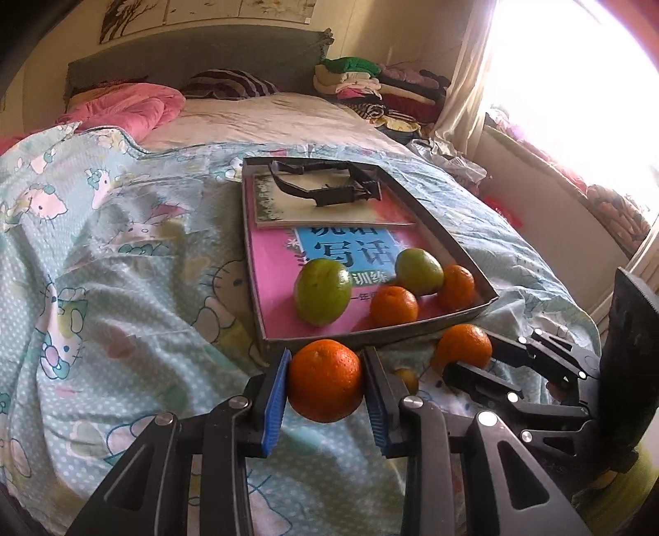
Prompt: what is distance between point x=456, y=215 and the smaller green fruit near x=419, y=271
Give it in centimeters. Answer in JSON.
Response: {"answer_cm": 25.9}

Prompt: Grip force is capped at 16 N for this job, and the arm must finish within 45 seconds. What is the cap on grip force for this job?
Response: 16 N

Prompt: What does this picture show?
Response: A black gripper holds an orange fruit above a patterned bed cover, near a tray with more fruit, a pink book and a pale booklet.

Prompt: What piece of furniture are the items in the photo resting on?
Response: A bed

